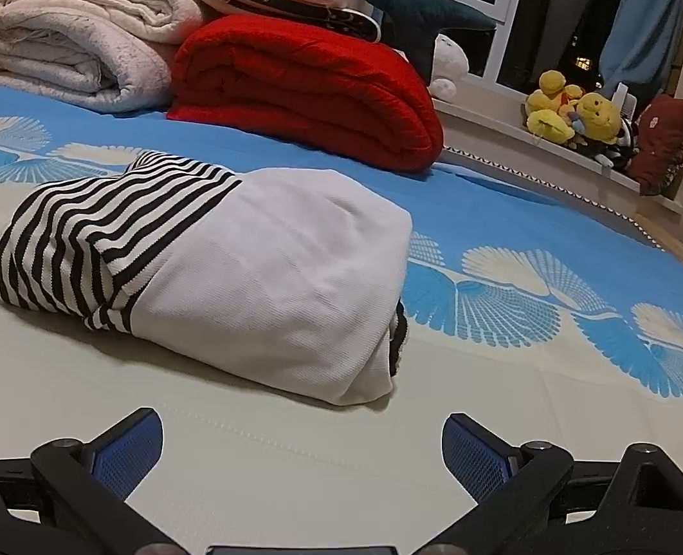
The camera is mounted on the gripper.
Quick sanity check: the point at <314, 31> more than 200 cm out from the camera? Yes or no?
No
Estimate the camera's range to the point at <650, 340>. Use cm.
56.7
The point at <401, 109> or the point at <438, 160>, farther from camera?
point at <438, 160>
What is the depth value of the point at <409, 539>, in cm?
23.0
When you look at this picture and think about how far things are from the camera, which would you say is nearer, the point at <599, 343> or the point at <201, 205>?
point at <201, 205>
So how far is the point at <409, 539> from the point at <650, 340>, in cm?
52.4
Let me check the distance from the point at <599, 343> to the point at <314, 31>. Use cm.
79.6
